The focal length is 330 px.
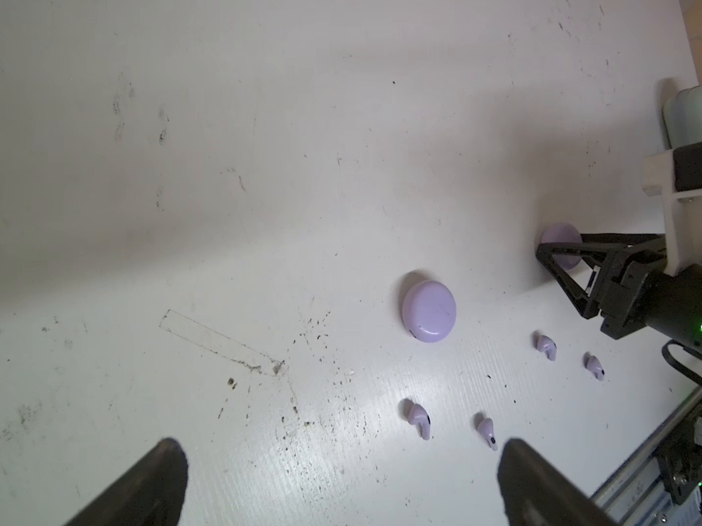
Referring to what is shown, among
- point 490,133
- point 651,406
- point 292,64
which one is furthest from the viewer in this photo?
point 651,406

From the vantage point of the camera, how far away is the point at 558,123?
1.284 feet

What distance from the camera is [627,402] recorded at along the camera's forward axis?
40.0 centimetres

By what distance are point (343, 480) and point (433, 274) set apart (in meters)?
0.17

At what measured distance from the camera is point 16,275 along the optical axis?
7.18 inches

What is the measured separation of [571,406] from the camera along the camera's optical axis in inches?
14.15

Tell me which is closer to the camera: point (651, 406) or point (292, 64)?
point (292, 64)

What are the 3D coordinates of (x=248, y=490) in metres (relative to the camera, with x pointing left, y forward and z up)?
(0.071, 0.221, -0.146)

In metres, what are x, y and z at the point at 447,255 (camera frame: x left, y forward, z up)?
(-0.090, 0.308, 0.006)

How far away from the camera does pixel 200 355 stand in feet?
0.71

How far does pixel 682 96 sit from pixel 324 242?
55.8cm

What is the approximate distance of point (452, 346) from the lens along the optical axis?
0.30m

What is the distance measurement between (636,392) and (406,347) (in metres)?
0.34

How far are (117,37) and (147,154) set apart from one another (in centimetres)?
7.4

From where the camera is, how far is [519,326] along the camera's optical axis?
337mm

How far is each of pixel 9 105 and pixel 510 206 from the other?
0.40 m

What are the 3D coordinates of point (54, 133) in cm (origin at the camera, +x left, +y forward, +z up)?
(17.9, 19.6, 7.3)

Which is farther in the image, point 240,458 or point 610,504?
point 610,504

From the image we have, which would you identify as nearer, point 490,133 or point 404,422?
point 404,422

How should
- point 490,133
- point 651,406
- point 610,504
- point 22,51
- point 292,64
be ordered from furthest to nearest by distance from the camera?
point 651,406
point 610,504
point 490,133
point 292,64
point 22,51

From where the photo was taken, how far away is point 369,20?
0.972ft

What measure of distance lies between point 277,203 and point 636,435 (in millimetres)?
495

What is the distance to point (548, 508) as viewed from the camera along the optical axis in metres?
0.07
